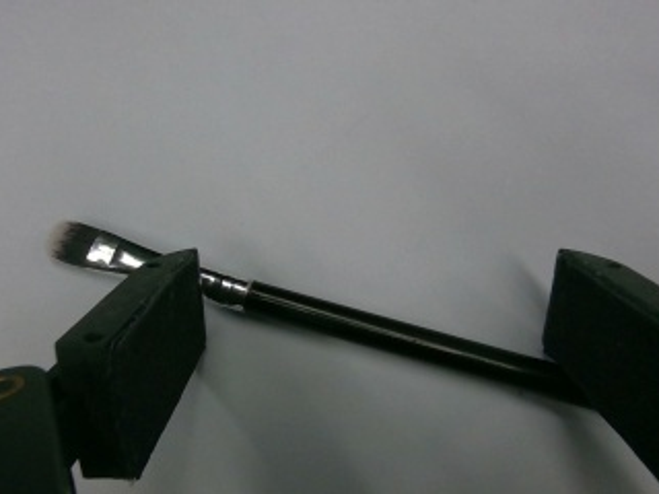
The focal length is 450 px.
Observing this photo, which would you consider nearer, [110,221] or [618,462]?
[618,462]

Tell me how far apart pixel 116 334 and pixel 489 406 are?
75 mm

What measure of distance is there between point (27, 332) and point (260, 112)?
0.079m

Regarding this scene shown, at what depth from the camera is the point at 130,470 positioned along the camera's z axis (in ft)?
0.201

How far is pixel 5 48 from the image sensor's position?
0.135 m

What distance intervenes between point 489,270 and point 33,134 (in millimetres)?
126

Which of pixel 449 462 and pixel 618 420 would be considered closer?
pixel 618 420

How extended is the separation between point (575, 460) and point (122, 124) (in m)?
0.137

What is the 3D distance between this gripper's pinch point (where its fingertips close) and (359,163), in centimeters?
2.9

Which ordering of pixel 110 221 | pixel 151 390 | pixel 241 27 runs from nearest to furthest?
pixel 151 390 < pixel 110 221 < pixel 241 27

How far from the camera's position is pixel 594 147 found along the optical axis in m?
0.119

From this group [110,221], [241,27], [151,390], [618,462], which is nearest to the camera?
[151,390]

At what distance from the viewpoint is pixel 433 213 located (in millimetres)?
112

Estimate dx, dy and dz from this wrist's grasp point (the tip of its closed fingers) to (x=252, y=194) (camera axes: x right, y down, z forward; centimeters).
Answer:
(-3.0, -2.0, 0.3)

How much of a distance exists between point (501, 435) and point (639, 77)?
0.109 meters

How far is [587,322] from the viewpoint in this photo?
0.075 metres

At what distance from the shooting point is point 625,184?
11.4 centimetres

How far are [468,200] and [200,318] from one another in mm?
70

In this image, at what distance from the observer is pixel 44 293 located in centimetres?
10.6

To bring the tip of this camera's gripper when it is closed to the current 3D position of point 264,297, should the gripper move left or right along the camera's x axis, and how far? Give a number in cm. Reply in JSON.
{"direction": "left", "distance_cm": 2.5}

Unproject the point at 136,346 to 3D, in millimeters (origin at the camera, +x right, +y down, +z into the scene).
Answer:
(-27, 14, 63)

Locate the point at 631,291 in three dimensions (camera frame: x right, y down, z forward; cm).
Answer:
(4.6, 0.7, 6.8)

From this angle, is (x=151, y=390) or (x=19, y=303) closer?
(x=151, y=390)

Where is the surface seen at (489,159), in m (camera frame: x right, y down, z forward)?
(0.042, -0.023, 0.118)

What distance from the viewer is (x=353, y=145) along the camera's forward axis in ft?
0.394

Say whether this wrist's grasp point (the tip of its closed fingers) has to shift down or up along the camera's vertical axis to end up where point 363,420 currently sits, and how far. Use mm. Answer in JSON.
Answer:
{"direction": "down", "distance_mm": 30}

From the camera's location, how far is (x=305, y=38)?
0.443ft
